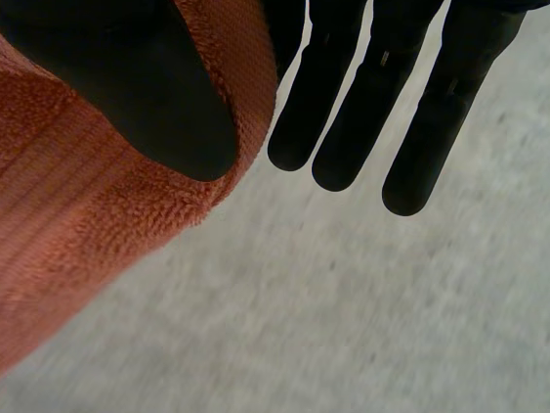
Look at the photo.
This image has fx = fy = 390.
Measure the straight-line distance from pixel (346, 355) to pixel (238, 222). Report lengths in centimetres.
14.6

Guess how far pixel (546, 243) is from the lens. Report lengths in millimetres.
334

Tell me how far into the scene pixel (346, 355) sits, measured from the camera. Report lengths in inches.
12.9

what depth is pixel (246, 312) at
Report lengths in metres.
0.329

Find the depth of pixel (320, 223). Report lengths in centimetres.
33.1

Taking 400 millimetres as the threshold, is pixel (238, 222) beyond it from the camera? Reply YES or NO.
NO

